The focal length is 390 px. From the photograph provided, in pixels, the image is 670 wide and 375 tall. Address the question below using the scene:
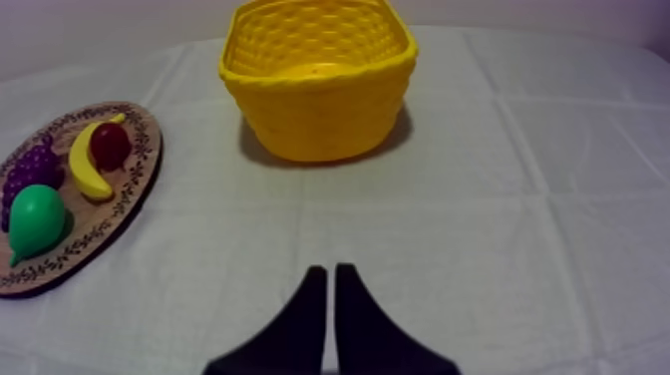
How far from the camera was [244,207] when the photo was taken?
1.119ft

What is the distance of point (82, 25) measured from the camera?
21.29 inches

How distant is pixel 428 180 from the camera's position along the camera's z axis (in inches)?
14.02

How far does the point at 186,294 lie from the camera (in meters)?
0.279

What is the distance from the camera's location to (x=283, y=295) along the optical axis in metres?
0.280

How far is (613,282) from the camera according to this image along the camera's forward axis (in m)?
0.265

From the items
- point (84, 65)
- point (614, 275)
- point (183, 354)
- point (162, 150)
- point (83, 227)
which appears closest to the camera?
point (183, 354)

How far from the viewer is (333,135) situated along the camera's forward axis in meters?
0.342

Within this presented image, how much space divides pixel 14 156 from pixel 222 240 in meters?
0.395

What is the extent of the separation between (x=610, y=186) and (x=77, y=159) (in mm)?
572

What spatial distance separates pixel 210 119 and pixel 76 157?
0.168m

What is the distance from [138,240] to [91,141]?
0.143m

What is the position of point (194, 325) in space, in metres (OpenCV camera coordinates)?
(-0.112, 0.102, 0.261)

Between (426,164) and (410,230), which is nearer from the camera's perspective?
(410,230)

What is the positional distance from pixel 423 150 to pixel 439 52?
0.743 ft

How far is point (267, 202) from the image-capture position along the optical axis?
344mm

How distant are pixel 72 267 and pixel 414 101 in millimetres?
409

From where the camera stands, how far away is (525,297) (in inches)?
10.49

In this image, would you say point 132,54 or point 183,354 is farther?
point 132,54

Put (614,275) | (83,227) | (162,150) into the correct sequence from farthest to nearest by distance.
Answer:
1. (162,150)
2. (83,227)
3. (614,275)

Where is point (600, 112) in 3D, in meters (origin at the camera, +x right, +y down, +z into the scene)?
(0.341, -0.102, 0.430)

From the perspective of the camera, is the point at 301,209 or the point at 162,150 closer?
the point at 301,209

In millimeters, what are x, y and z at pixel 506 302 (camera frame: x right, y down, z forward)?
(121, 86, 265)
